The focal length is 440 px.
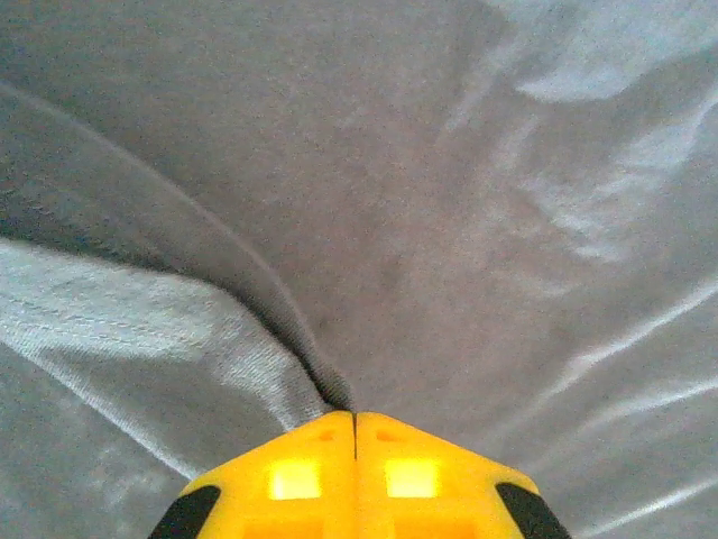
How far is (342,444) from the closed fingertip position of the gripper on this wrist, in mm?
18

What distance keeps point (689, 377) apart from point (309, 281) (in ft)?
0.613

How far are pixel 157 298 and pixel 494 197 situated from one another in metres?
0.111

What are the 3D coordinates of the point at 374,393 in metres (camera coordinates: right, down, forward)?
(0.007, 0.042, 0.153)

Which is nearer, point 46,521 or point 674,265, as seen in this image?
point 46,521

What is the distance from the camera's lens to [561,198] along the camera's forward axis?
159mm

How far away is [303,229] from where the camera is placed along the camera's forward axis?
133 mm

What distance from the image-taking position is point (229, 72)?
0.118 metres

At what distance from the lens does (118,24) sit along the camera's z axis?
0.109m

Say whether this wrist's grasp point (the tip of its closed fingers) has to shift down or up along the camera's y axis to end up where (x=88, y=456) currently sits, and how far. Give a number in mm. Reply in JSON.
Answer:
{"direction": "down", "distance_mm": 20}

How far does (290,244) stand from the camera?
133 millimetres

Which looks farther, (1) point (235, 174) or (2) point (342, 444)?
(1) point (235, 174)

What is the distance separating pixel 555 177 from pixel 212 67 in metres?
0.119

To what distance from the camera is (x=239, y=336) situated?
12.8 cm

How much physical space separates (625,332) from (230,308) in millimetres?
160

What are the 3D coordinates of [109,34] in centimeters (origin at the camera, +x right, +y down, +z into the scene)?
(-6.1, -5.9, 10.8)

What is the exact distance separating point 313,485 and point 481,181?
0.368 feet

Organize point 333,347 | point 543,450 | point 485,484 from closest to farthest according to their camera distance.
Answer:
point 485,484, point 333,347, point 543,450

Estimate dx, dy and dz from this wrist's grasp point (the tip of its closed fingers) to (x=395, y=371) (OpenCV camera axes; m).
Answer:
(0.014, 0.000, 0.060)

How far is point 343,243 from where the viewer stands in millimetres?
138

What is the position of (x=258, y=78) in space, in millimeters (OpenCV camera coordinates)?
(-26, -53, 121)

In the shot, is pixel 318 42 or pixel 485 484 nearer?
pixel 485 484

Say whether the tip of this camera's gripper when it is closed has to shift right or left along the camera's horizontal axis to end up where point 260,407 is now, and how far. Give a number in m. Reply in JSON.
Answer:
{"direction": "left", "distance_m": 0.029}

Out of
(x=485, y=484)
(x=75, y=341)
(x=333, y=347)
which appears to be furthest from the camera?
(x=333, y=347)

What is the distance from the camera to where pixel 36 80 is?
0.347 ft

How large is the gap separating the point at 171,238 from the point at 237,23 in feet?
0.199

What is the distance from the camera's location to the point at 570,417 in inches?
7.22
